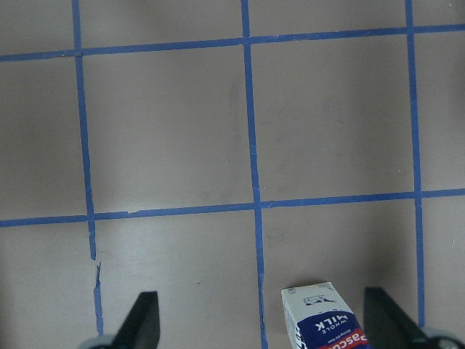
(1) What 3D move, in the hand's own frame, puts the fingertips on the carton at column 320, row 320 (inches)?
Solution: Travel 3.4 in to the right, 5.0 in down and 8.3 in forward.
